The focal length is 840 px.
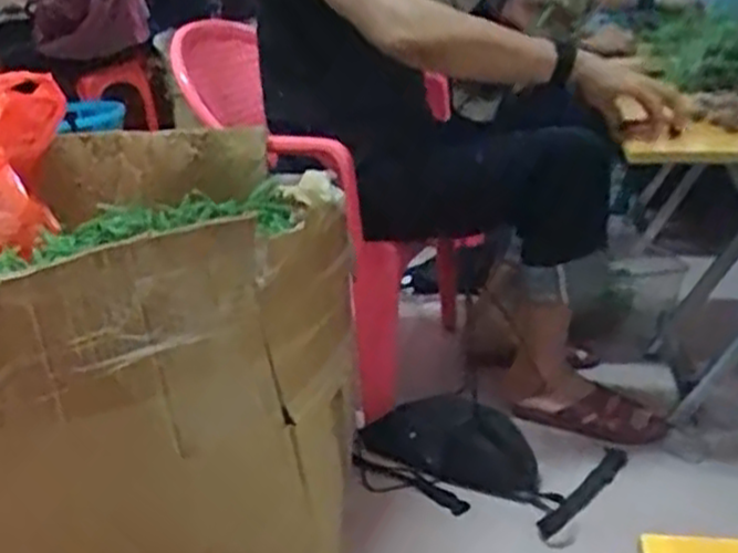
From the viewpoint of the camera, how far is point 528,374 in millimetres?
1435

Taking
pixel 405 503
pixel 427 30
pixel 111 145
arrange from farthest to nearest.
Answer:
pixel 111 145, pixel 405 503, pixel 427 30

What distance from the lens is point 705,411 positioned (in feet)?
4.766

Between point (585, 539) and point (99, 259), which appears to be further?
point (585, 539)

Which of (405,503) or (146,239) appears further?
(405,503)

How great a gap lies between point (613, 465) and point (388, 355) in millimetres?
391

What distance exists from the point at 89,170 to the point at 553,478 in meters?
0.918

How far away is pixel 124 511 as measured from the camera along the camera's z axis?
89.3 centimetres

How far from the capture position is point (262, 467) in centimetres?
92.3

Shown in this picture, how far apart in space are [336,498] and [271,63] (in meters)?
0.698

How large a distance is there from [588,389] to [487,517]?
29.3cm

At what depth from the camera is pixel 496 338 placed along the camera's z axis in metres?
1.486

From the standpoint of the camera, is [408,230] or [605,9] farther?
[605,9]

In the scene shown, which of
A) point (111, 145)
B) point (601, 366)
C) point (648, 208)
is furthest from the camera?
point (648, 208)

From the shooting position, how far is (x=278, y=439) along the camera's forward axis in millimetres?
932

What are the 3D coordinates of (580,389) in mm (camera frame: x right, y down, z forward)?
(341, 184, 1385)

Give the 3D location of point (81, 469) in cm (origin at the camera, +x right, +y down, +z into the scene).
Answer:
(-29.7, 20.0, 85.5)

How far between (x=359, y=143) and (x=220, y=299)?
0.487m

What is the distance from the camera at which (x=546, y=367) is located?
4.575 feet

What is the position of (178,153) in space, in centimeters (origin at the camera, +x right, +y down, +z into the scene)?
(-30.6, -19.8, 133.9)

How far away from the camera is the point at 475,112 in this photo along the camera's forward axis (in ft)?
5.448

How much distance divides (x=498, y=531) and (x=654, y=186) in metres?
1.360

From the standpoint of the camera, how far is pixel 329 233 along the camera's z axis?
1.011 m
